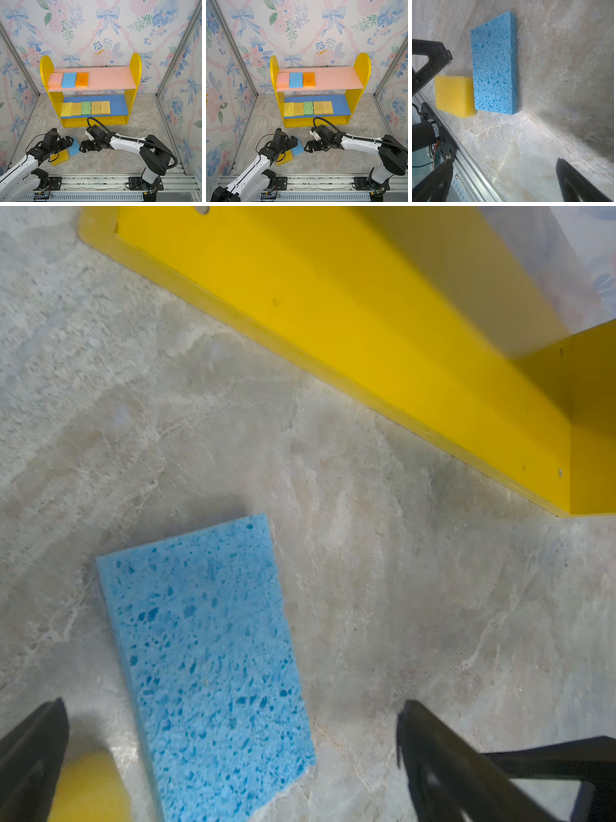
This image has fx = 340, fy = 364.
The loose blue sponge located at (206, 661) sits 0.136 m from the camera.
Comparing how far pixel (65, 470) and pixel (549, 650) are from the camera, the farther is pixel (549, 650).
The depth at pixel (223, 802) is 0.138 m.
Checking pixel (201, 783) against pixel (343, 391), the farther from the camera turns out to be pixel (343, 391).
The range from the camera to pixel (145, 430) is 0.139 m.
The picture puts pixel (133, 631) at a depth of 0.115 m.
